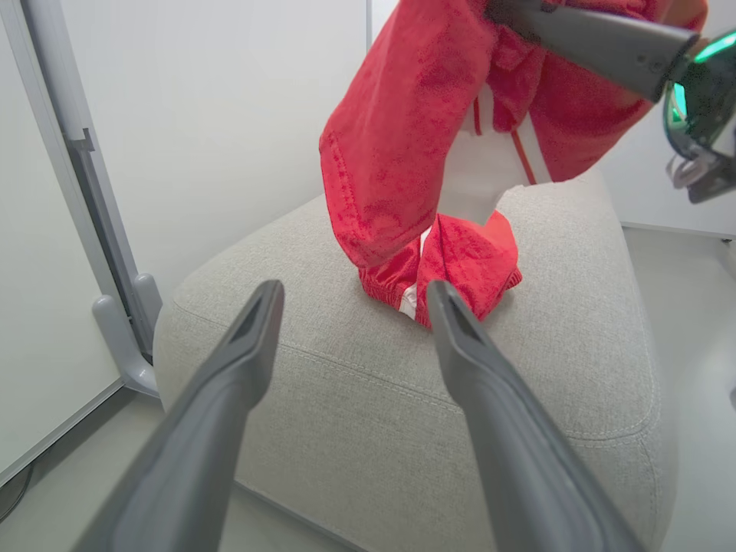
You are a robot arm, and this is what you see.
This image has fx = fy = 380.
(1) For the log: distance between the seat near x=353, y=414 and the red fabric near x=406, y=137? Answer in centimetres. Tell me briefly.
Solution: Going straight from the seat near x=353, y=414 to the red fabric near x=406, y=137 covers 23.9 cm.
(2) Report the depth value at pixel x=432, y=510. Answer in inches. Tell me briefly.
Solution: The z-distance from the camera to pixel x=432, y=510 is 12.5 in.
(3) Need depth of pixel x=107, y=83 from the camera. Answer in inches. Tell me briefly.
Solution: The camera sees pixel x=107, y=83 at a depth of 21.8 in.
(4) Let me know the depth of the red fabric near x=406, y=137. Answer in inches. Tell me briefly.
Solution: The red fabric near x=406, y=137 is at a depth of 7.3 in.
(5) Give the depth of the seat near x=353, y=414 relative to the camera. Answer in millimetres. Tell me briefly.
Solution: From where the picture was taken, the seat near x=353, y=414 is about 327 mm away.
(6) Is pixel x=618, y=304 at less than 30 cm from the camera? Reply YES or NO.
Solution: NO
